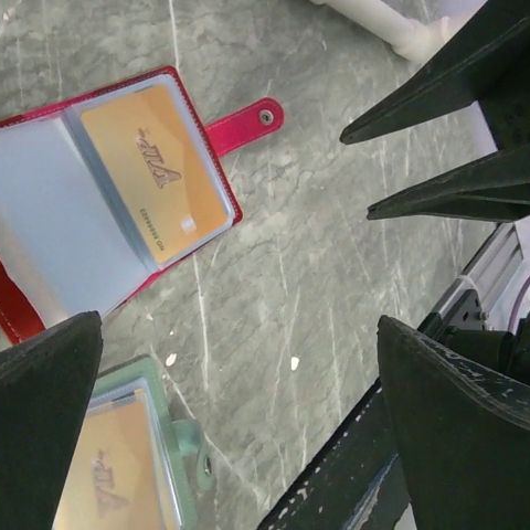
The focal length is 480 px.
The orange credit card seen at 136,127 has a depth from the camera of 10 in.
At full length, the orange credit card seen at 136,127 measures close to 3 in.
